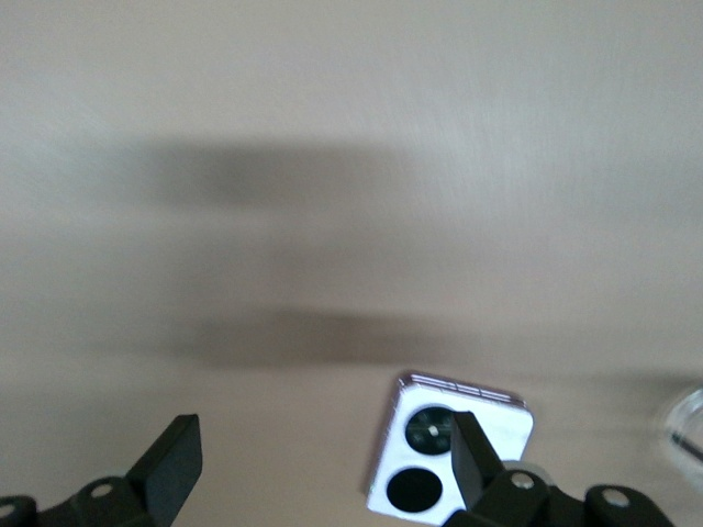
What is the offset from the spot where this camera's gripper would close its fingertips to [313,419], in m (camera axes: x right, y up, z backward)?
(-0.013, -0.032, -0.086)

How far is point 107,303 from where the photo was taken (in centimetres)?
23.7

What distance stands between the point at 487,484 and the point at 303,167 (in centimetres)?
16.1

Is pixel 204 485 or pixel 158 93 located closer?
pixel 158 93

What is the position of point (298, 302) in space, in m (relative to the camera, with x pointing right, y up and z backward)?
(-0.031, -0.020, -0.233)

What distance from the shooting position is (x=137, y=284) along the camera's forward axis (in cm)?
23.3

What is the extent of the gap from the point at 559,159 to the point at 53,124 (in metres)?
0.256

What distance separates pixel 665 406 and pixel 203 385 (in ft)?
0.873

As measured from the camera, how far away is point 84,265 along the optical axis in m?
0.232

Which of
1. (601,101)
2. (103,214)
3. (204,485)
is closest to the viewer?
(601,101)

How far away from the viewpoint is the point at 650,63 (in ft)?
0.648

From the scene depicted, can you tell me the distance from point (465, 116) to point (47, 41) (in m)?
0.206

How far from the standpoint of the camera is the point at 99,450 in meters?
0.260

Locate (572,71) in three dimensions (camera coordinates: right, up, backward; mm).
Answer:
(104, 92, -200)

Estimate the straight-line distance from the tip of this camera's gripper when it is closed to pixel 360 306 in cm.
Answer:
7.9

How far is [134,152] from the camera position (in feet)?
0.708

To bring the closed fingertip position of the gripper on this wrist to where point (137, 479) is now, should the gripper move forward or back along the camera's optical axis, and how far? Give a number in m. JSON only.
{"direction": "back", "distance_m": 0.051}

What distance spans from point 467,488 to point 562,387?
0.142 m

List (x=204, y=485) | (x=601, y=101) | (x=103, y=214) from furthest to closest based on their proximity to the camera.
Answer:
(x=204, y=485) > (x=103, y=214) > (x=601, y=101)

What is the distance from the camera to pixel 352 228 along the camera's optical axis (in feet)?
0.728

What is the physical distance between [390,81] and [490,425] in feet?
0.634

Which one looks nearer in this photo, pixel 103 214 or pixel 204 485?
pixel 103 214

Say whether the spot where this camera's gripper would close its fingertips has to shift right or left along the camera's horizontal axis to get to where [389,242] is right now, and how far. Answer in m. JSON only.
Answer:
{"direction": "right", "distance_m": 0.029}

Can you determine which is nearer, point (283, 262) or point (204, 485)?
point (283, 262)

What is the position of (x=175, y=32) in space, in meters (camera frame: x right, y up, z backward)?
(-0.086, 0.112, -0.202)

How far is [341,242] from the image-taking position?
0.224m

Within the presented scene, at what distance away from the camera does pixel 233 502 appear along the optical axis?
0.873 ft
